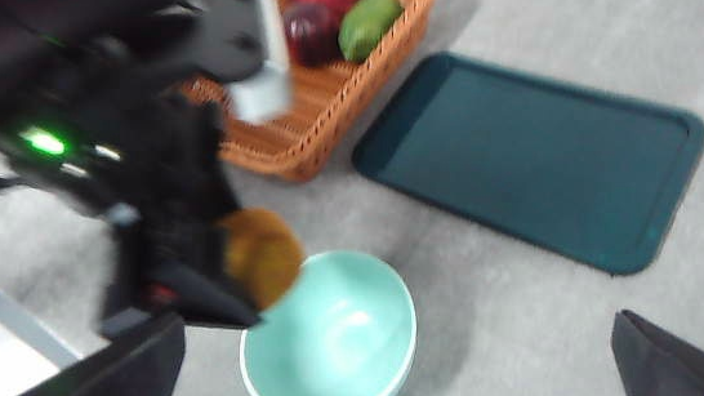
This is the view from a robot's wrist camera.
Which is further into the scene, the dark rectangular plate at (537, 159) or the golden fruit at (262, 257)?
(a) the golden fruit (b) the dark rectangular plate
(b) the dark rectangular plate
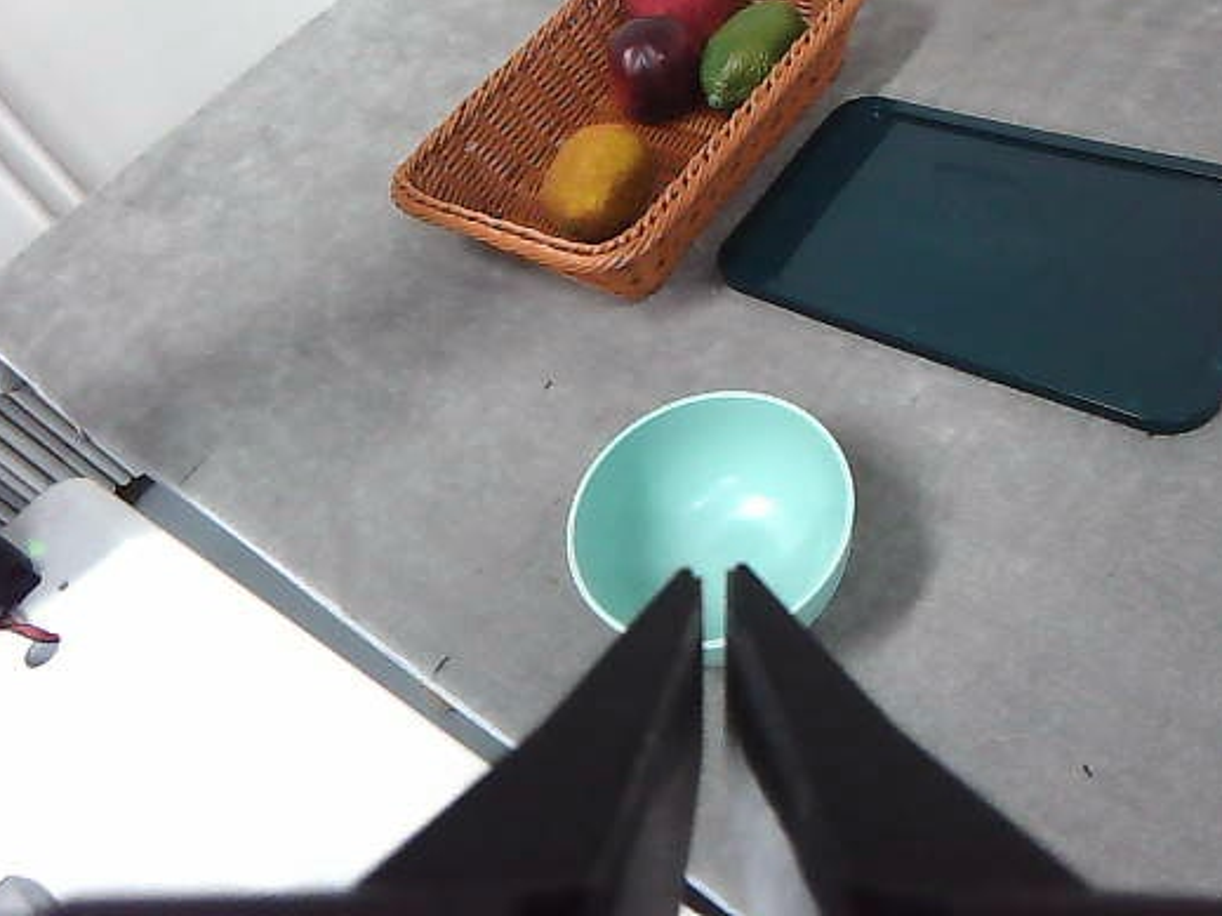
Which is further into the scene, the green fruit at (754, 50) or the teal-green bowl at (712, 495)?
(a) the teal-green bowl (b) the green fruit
(b) the green fruit
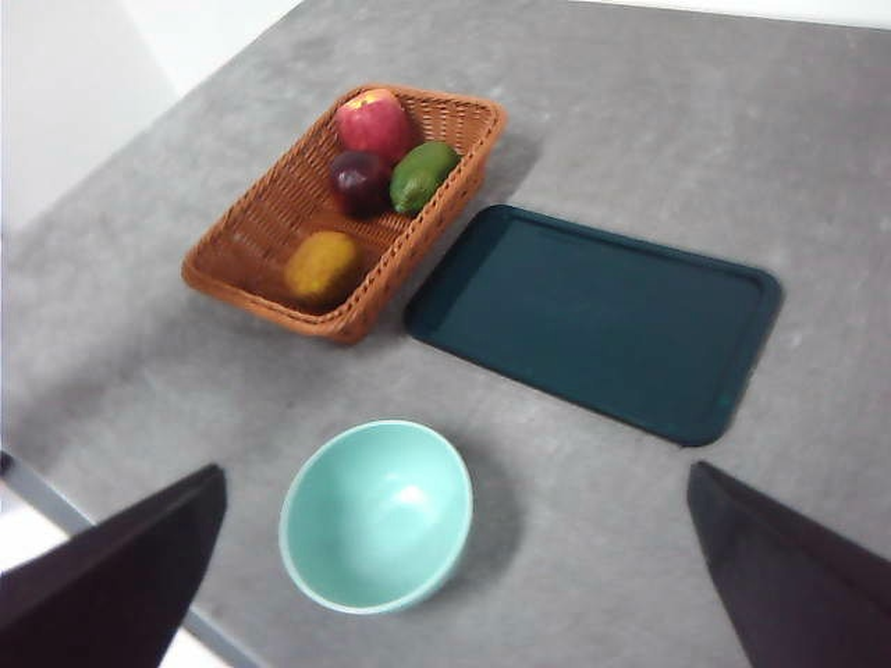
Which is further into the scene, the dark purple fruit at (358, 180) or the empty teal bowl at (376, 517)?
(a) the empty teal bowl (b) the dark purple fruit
(b) the dark purple fruit
